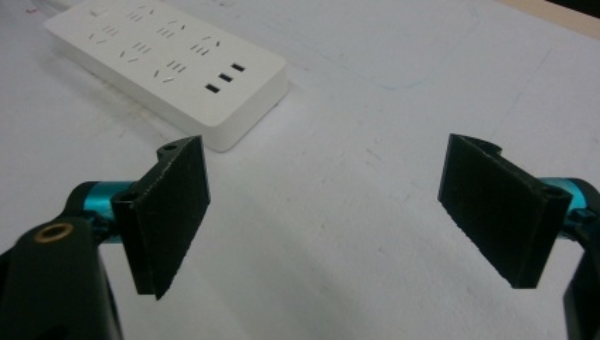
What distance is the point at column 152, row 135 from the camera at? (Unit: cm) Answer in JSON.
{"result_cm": 23.8}
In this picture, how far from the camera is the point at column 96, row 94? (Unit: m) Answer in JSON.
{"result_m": 0.264}
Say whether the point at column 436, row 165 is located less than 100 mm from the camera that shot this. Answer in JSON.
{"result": false}
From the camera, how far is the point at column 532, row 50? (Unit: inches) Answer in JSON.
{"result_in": 11.6}
